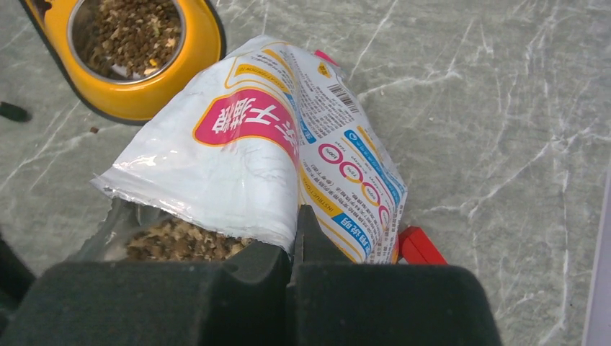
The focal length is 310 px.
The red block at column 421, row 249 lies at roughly 37.8 cm from the camera.
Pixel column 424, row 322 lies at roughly 2.9 cm from the camera.
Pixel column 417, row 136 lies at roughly 43.1 cm from the camera.
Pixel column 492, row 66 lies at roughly 45.1 cm from the camera.
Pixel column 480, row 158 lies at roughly 43.2 cm from the camera.
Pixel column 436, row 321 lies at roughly 2.9 cm from the camera.
